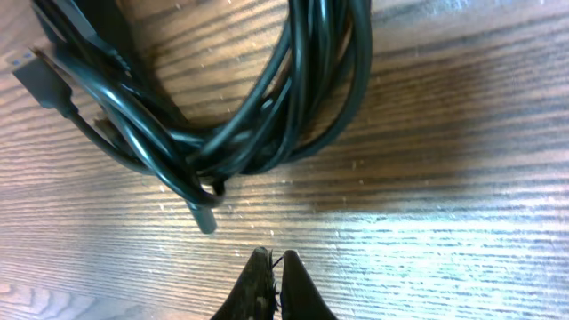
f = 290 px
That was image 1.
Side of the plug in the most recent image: left.
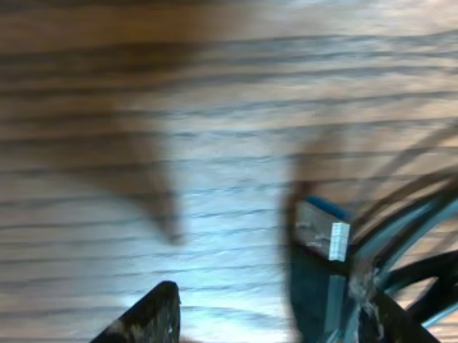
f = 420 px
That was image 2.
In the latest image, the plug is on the right.
